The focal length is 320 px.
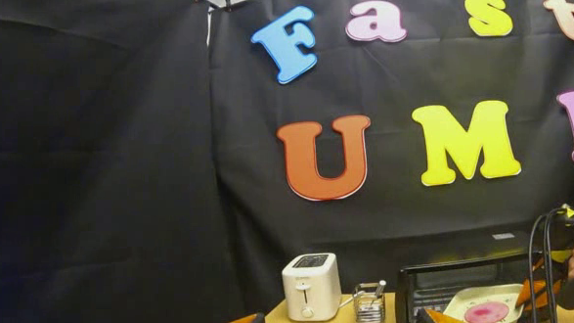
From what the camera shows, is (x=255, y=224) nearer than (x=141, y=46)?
No

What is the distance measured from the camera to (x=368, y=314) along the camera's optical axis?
575mm

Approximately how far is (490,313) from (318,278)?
0.378 metres

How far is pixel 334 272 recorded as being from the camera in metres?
0.712

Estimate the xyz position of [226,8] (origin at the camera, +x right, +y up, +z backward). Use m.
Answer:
(-0.281, 0.726, -1.160)

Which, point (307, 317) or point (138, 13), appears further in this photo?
point (138, 13)

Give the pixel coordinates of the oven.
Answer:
(440, 284)

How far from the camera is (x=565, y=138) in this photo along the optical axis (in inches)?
27.25

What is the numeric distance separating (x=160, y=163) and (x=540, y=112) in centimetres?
119.8

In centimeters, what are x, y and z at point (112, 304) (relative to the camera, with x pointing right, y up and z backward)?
(-48.8, -41.0, -66.1)

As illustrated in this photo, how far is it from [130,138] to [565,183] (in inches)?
51.59

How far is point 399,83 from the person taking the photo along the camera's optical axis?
0.951 metres

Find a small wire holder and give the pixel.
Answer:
(367,305)

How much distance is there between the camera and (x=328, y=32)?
104.4cm

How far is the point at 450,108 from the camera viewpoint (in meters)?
0.882

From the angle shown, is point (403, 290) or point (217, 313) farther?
point (217, 313)

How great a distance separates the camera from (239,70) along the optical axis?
3.596 ft

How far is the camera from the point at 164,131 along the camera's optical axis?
902 millimetres

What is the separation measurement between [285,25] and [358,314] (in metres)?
1.097
